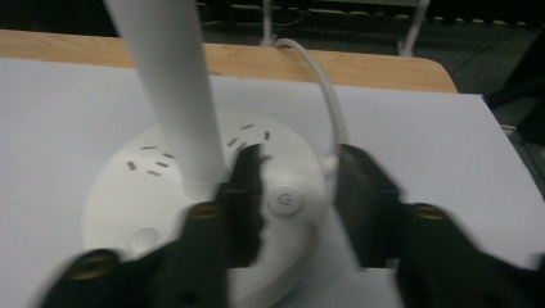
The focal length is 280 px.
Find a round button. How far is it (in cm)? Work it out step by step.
Pixel: (284, 199)
Edge pixels: (268, 200), (302, 200)
Apparent span = 302 - 268 = 34 px
Actual span ≈ 1.6 cm
Depth = focal length × actual span / apparent span = 280 × 1.6 / 34 = 13.2 cm
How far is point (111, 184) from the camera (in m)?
0.14
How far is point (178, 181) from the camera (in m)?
0.14
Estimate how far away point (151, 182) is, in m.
0.14
